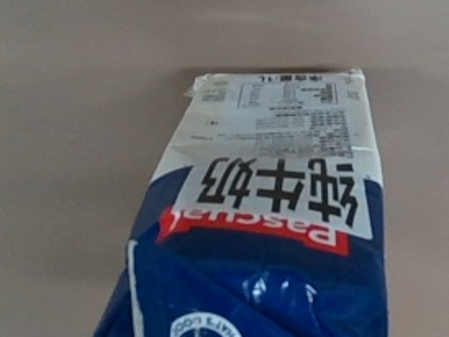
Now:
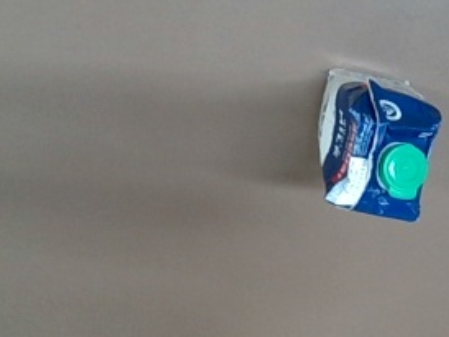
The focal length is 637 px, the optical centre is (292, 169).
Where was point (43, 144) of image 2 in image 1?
out of view
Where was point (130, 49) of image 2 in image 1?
[51, 138]
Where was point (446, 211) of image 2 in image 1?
out of view
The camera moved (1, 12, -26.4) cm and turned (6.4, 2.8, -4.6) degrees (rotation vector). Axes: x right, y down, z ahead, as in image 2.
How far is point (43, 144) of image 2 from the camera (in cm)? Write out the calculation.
In image 1: out of view, so can't triangulate
Depth by eye ≈ 60.6 cm
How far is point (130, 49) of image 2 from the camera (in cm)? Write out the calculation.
In image 1: (51, 138)
Lens distortion: small
With the camera's turn undone = (51, 138) rotated by (-6.4, -2.8, 4.6) degrees = (15, 188)
Parallax in y = 188 − 49 = 139 px
Pixels from centre = 188 − 169 = 19 px
Depth = (focal length × move down − pixels from centre × move ahead) ÷ parallax = (637 × 12 − 19 × (-26.4)) ÷ 139 = (7644 − (-501.6)) ÷ 139 = 8145.6 ÷ 139 = 58.6 cm
